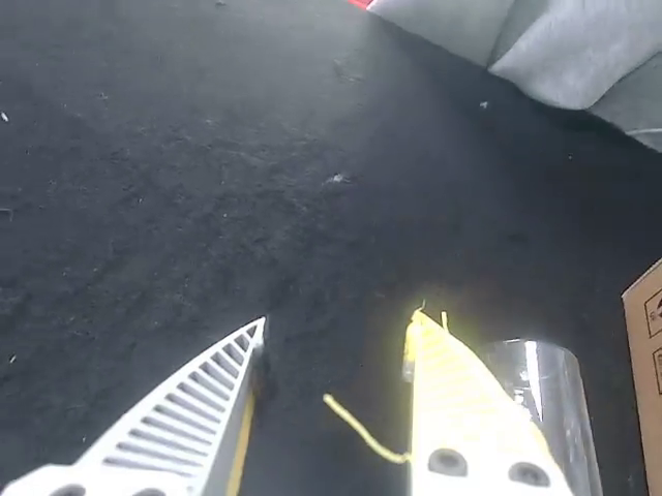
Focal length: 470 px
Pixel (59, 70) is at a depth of 308 millimetres.
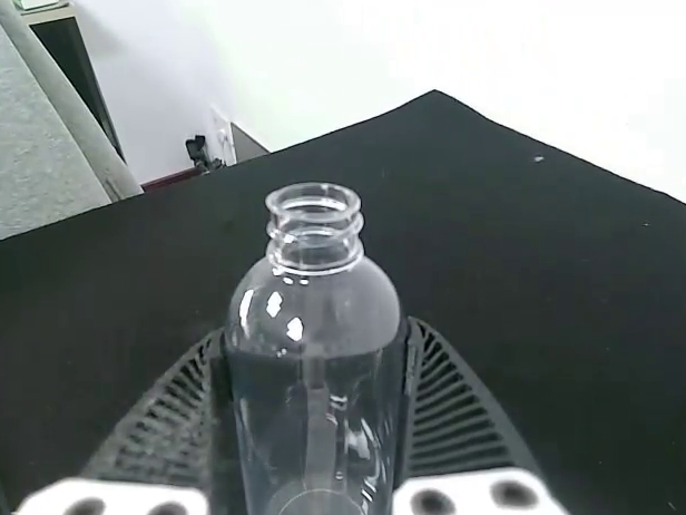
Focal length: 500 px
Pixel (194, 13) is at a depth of 1055 millimetres.
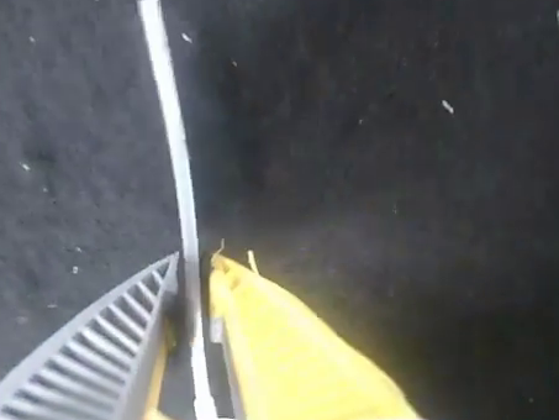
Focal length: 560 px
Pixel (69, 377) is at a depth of 93 millimetres.
